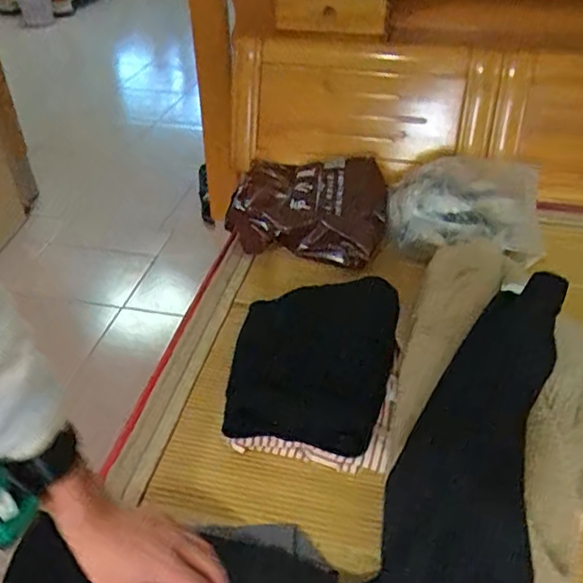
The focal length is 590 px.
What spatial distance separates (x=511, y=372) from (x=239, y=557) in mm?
398

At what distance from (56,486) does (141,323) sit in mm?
1296

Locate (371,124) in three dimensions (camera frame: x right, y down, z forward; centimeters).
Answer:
(18.6, -39.1, 137.9)

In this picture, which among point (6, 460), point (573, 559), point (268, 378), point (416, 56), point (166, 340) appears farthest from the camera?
point (166, 340)

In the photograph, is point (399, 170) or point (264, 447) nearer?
point (264, 447)

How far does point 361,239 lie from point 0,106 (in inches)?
54.14

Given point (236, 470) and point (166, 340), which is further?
point (166, 340)

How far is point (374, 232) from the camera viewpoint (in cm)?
108.3

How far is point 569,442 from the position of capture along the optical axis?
26.45 inches

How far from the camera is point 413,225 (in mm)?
1091

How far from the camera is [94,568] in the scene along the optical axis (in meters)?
0.505

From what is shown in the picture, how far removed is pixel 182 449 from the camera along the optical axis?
80.3 centimetres

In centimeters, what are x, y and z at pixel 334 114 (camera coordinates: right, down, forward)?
(9.0, -37.2, 123.6)

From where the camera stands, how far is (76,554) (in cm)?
50.3

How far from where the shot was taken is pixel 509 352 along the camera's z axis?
2.540 feet

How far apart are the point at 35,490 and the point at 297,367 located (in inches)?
19.52

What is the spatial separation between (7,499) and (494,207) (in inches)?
36.60

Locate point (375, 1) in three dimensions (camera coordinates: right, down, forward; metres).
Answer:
(0.173, -0.596, 1.211)

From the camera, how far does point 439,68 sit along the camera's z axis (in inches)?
51.55

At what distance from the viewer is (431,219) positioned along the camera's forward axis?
3.537 feet

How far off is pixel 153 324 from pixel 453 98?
3.383ft

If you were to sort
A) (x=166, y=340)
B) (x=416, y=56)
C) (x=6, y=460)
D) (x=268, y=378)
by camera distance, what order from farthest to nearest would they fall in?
(x=166, y=340) → (x=416, y=56) → (x=268, y=378) → (x=6, y=460)

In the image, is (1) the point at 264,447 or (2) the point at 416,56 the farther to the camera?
(2) the point at 416,56
